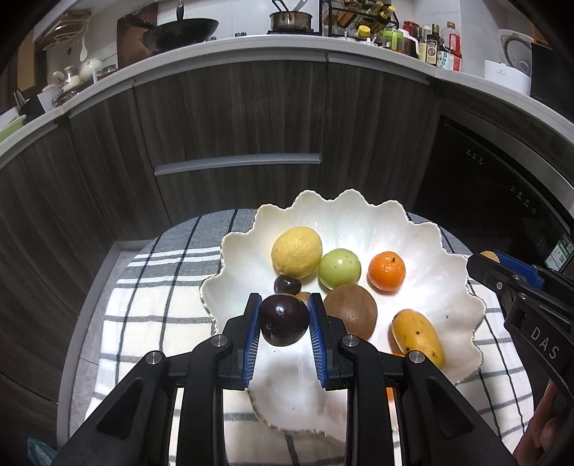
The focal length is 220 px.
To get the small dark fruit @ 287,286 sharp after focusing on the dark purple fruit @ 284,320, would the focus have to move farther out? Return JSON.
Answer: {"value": "yes"}
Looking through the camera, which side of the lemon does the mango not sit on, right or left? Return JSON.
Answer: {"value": "left"}
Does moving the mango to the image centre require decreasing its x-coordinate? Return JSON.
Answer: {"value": "yes"}
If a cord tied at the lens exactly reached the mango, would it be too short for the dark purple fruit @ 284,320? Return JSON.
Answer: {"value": "no"}
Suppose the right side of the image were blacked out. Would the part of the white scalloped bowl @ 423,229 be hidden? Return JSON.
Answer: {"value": "yes"}
